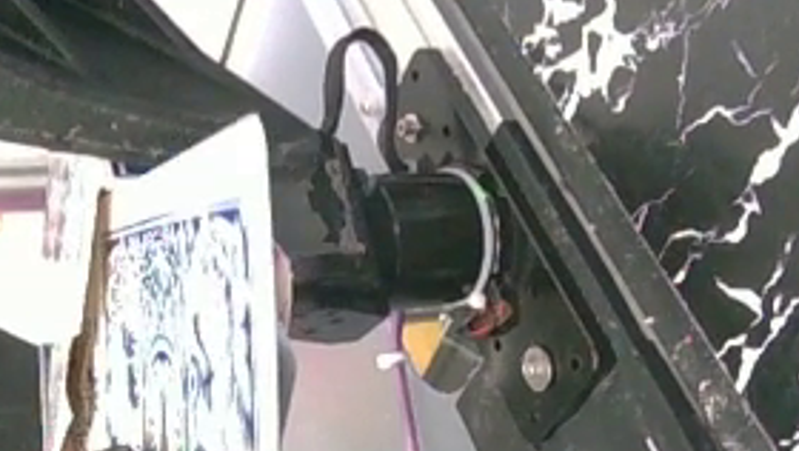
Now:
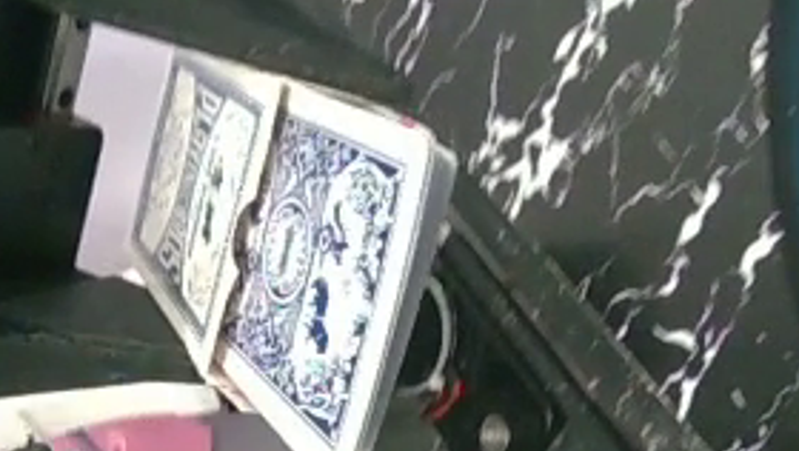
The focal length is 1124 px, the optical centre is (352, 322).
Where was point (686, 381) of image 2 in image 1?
[748, 348]
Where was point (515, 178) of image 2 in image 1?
[571, 70]
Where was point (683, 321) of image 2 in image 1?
[750, 277]
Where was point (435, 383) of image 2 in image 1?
[475, 301]
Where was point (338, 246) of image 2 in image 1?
moved
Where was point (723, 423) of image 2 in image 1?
[785, 407]
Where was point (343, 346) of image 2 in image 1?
moved
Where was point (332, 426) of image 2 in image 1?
moved
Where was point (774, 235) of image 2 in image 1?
out of view
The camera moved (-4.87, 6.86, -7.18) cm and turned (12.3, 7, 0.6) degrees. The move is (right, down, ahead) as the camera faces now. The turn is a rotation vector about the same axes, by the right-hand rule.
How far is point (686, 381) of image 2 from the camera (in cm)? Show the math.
Same point in image 1: (748, 348)
Lens distortion: small
Without the rotation = (748, 348) rotated by (-12.3, -7, -0.6) degrees = (609, 586)
Disparity in y = 586 - 381 = 205 px
Pixels from centre = 586 - 322 = 264 px
Depth = (focal length × move down - pixels from centre × move ahead) / disparity = (1124 × 6.86 - 264 × (-7.18)) / 205 = (7710.64 - (-1895.52)) / 205 = 9606.16 / 205 = 46.9 cm
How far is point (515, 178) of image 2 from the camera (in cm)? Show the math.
Same point in image 1: (571, 70)
Lens distortion: small
Without the rotation = (571, 70) rotated by (-12.3, -7, -0.6) degrees = (426, 316)
Disparity in y = 316 - 178 = 138 px
Pixels from centre = 316 - 322 = -6 px
Depth = (focal length × move down - pixels from centre × move ahead) / disparity = (1124 × 6.86 - (-6) × (-7.18)) / 138 = (7710.64 - 43.08) / 138 = 7667.56 / 138 = 55.6 cm
